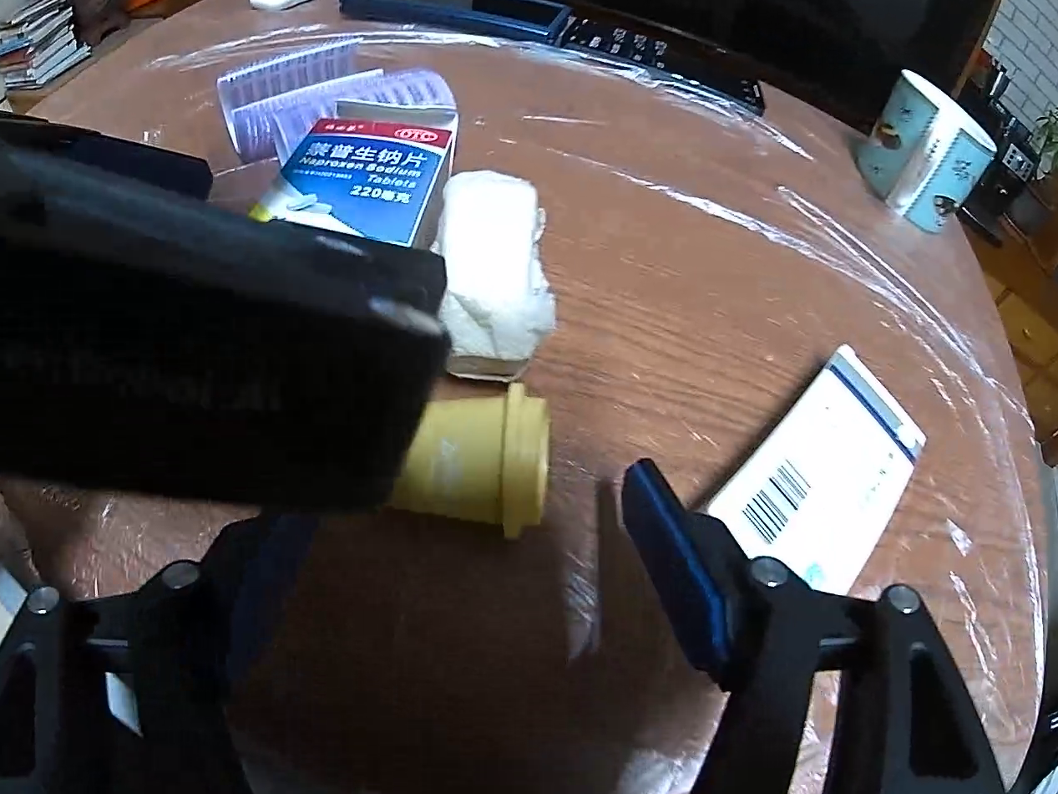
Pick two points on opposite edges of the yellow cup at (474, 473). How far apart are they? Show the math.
Real size ≈ 2.9 cm
Opposite edges: (463, 519), (495, 397)
Size in pixels = √((495 - 463)² + (519 - 397)²) = 126 px
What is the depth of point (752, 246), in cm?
20.0
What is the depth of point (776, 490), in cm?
12.0
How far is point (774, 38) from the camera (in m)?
0.898
